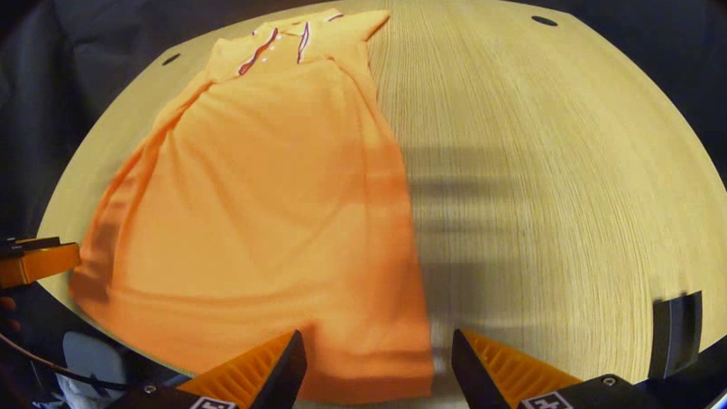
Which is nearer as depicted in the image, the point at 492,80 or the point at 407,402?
the point at 407,402

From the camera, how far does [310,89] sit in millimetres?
282

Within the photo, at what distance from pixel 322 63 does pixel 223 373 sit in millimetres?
351

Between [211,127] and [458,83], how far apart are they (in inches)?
10.44

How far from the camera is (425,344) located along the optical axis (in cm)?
14.3

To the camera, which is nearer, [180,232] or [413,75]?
[180,232]

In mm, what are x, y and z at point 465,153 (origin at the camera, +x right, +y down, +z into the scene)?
(79, -45, 210)

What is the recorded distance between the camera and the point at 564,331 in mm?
129

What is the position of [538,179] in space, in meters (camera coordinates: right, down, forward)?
(0.131, -0.023, 0.188)

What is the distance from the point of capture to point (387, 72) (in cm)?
28.6

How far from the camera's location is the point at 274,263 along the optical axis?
183 mm

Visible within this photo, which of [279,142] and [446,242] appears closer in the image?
[446,242]

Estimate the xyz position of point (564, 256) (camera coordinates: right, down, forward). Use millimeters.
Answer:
(133, 37, 155)

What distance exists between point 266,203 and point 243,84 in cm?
21.8

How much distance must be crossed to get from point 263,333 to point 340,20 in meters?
0.502

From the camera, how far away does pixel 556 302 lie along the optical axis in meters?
0.141

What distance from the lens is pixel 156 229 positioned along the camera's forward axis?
0.704ft

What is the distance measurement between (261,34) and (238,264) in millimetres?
469

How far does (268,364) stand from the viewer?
0.348 feet

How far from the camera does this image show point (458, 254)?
0.557 ft

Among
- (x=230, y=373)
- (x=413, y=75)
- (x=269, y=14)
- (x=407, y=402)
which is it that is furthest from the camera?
(x=269, y=14)

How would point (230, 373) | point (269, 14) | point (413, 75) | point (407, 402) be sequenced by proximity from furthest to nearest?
point (269, 14)
point (413, 75)
point (407, 402)
point (230, 373)

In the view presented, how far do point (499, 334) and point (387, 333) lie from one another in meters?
0.066
